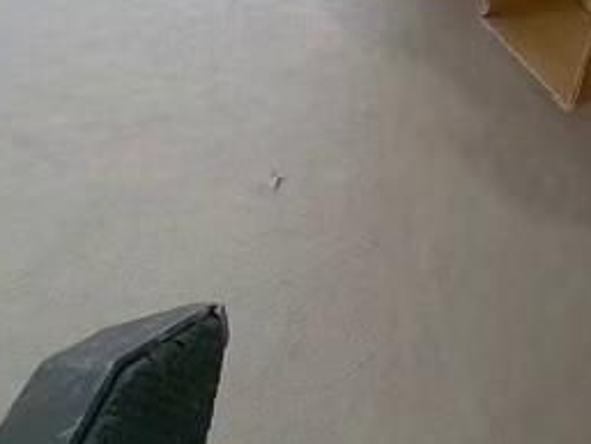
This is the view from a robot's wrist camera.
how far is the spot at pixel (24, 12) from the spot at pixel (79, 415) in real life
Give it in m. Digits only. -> 0.113
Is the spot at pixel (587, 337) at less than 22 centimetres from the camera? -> yes
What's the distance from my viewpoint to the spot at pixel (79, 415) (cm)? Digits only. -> 7.2
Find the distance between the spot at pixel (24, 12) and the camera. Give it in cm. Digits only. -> 16.9
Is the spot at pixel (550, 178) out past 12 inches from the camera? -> no
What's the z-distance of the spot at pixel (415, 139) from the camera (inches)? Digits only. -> 5.9
